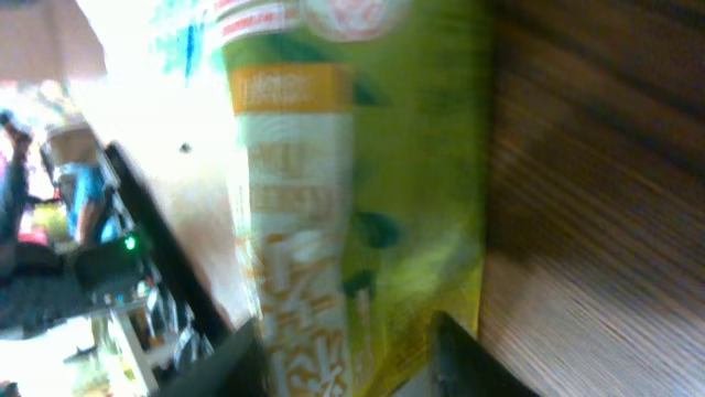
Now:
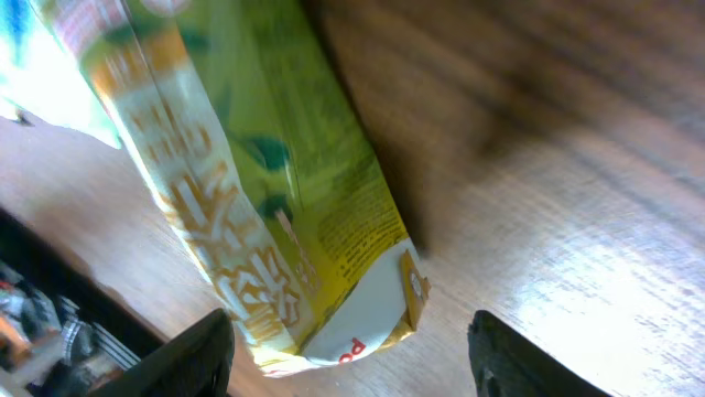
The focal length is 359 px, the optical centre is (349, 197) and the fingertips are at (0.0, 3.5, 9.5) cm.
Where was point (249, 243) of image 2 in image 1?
[321, 320]
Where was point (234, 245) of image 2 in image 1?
[304, 319]
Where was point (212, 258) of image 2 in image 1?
[277, 328]
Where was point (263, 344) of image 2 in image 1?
out of view
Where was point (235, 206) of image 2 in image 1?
[322, 277]
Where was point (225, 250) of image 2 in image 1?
[293, 323]
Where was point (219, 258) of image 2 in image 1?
[285, 330]
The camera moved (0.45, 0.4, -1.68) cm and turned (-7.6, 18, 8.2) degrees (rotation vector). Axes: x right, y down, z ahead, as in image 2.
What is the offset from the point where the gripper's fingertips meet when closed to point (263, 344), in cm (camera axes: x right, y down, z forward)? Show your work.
Match in image 1: out of view, so can't triangulate
Depth ≈ 9.2 cm
Right of the camera = (x − centre x) × depth / focal length = (263 − 349) × 9.2 / 359 = -2.2 cm
Down from the camera = (y − centre y) × depth / focal length = (344 − 197) × 9.2 / 359 = 3.8 cm
Offset = (right, down, depth) − fingertips = (-2.2, 3.8, 9.2) − (0.0, 3.5, 9.5) = (-2.2, 0.3, -0.3) cm
Would the fingertips close on that exact spot? maybe
